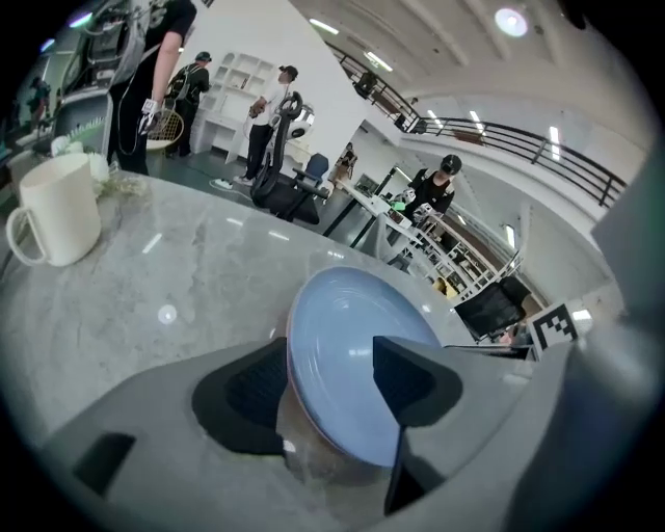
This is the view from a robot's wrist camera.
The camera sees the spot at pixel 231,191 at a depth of 5.4 feet.
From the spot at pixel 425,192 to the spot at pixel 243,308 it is 5.4 feet.
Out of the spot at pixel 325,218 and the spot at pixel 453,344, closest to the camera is the spot at pixel 453,344.
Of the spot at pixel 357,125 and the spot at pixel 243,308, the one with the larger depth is the spot at pixel 357,125.
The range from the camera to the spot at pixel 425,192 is 4.2 feet.
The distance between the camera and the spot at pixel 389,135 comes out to 12.7 feet.
